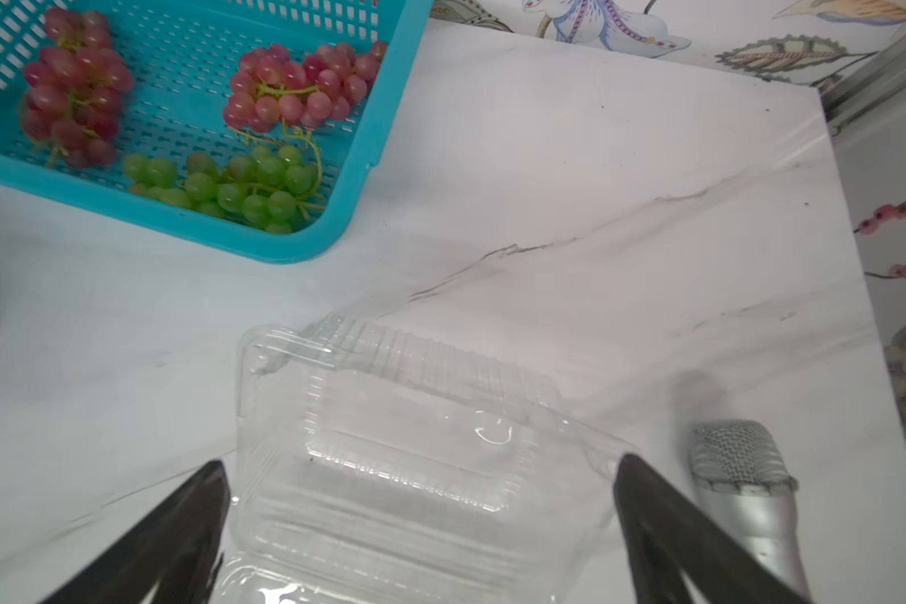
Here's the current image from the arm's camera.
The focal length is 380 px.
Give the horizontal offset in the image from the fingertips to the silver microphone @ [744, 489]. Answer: Right: 0.192 m
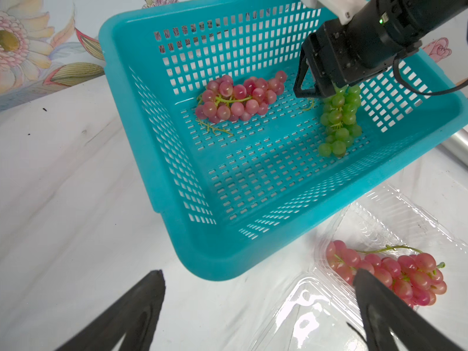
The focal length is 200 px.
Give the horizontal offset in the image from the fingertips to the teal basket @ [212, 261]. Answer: Left: 0.032 m
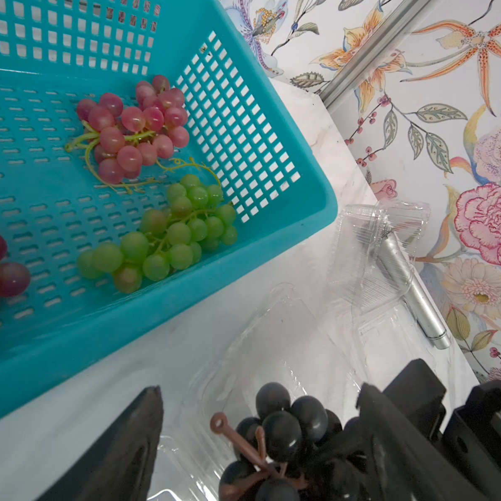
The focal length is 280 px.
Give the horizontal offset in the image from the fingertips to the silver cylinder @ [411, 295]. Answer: Right: 0.248 m
